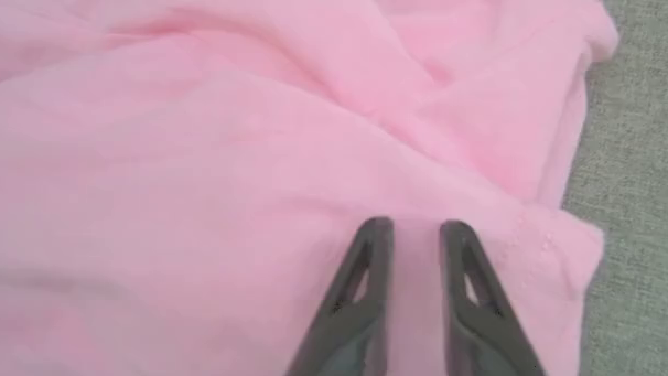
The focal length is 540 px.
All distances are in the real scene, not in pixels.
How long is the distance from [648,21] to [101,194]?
163mm

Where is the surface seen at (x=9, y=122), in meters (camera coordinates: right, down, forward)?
(-0.092, -0.018, 0.164)

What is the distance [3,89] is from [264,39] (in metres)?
0.080

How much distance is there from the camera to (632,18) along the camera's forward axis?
0.510ft

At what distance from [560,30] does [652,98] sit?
0.035 meters

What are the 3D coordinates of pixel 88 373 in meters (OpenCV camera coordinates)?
(-0.062, 0.047, 0.145)

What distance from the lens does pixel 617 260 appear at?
4.96 inches

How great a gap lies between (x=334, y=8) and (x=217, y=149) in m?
0.048

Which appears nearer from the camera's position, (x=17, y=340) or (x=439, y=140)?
(x=439, y=140)

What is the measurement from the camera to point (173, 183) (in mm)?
140

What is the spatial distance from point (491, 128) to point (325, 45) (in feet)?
0.157

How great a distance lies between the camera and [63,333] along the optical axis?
0.150 meters

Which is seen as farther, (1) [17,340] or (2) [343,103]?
(1) [17,340]

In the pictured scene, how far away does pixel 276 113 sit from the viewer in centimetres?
13.6

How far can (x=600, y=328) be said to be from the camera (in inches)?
4.77

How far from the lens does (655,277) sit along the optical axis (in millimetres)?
122

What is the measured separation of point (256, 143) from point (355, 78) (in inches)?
1.15

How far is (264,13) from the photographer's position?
0.490 feet

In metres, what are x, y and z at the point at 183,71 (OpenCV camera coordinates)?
(-0.041, -0.032, 0.155)

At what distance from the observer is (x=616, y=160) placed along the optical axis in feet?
0.449
